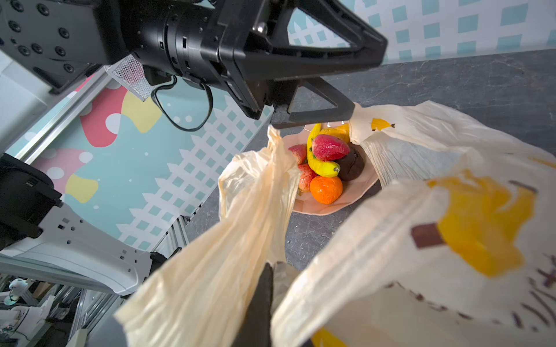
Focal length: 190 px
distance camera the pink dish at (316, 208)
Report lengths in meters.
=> around 0.358 meters
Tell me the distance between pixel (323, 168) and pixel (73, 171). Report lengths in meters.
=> around 0.667 meters
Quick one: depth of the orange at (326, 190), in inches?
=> around 13.8 inches
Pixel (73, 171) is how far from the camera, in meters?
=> around 0.532 meters
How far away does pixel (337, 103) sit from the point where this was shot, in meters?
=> around 0.172 meters
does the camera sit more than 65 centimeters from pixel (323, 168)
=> nope
